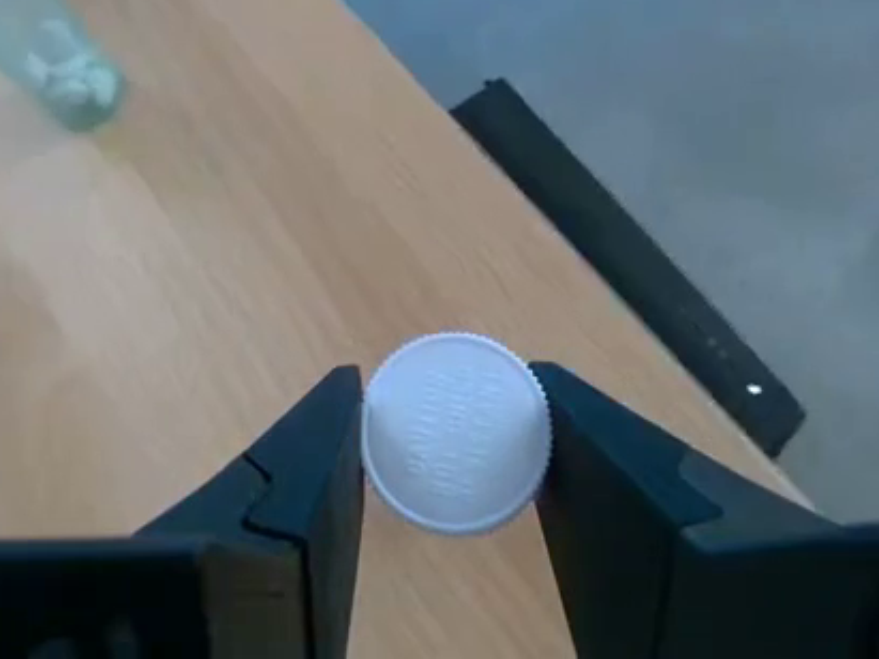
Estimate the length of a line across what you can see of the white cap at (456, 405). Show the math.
Actual span ≈ 2.5 cm
Edges: (456, 334), (456, 533)
Span in the image = 533 - 334 = 199 px
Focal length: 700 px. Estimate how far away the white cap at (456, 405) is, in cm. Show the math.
Depth = focal length × actual span / span in the image = 700 × 2.5 / 199 = 8.8 cm
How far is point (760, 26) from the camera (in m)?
1.278
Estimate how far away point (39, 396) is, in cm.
17.6
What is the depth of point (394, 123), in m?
0.193
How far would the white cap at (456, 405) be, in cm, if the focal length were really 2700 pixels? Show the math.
Depth = focal length × actual span / span in the image = 2700 × 2.5 / 199 = 33.9 cm
